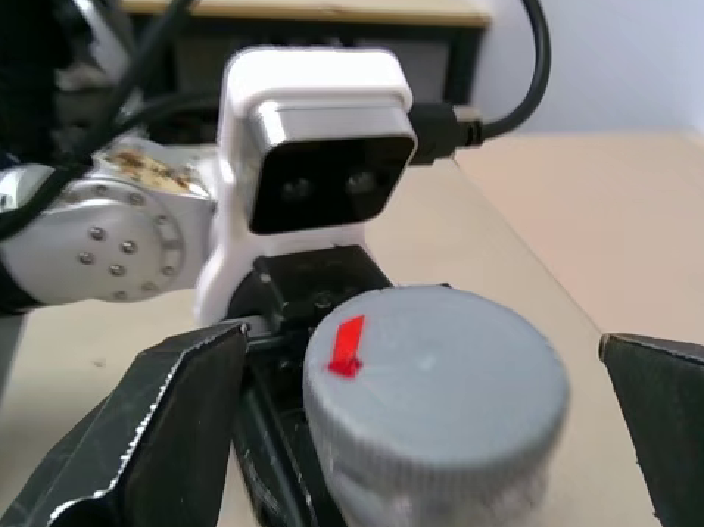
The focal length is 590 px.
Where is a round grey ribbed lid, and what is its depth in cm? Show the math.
Pixel: (455, 399)
Edge pixels: (305, 380), (567, 396)
Apparent size = √((567 - 305)² + (396 - 380)²) = 262 px
Real size ≈ 4.5 cm
Depth = focal length · real size / apparent size = 590 · 4.5 / 262 = 10.1 cm
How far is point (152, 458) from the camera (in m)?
0.06
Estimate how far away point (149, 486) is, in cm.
6.3
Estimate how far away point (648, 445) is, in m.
0.09
